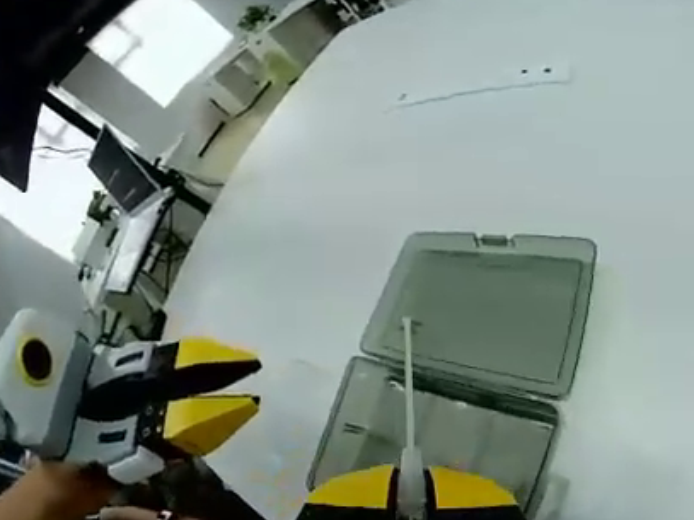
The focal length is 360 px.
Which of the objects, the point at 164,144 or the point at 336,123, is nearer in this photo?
the point at 336,123

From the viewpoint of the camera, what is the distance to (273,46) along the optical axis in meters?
3.407

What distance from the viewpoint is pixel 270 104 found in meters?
3.790

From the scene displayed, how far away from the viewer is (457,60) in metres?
0.509

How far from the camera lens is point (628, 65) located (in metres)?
0.295

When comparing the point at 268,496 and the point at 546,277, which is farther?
the point at 268,496

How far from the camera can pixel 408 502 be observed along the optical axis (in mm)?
88

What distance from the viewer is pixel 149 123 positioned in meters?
3.873

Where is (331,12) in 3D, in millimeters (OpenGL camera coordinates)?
(-308, 3095, -3717)

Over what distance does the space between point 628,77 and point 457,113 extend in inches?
9.04

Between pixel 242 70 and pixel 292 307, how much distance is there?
15.484ft

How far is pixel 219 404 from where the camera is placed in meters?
0.152

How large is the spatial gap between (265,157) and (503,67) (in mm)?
526

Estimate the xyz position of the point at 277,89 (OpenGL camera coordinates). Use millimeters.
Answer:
(-902, 2098, -4018)

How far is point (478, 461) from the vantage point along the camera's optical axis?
0.213 meters

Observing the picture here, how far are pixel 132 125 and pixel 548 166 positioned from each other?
4.804 m

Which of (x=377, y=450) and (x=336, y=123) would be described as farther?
(x=336, y=123)
